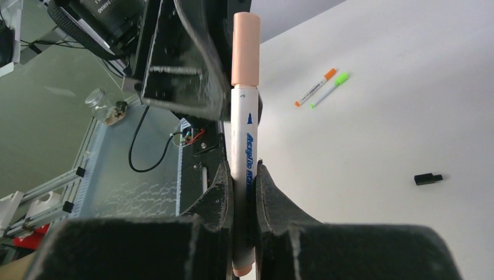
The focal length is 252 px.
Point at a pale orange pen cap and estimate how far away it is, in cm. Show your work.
Position in the image: (245, 50)
Edge pixels: (232, 48), (259, 49)
Span in pixels = sqrt((259 - 232)^2 + (49 - 48)^2) = 27 px
Actual span: about 1.2 cm
Distance from the camera = focal length * actual span / span in pixels = 252 * 1.2 / 27 = 11.2 cm
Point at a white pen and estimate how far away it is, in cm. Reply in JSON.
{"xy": [244, 134], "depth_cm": 11.0}
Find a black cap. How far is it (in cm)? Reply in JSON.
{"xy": [428, 179], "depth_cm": 36.4}
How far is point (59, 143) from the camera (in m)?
1.600
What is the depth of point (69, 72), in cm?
143.7
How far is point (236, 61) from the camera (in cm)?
11.0
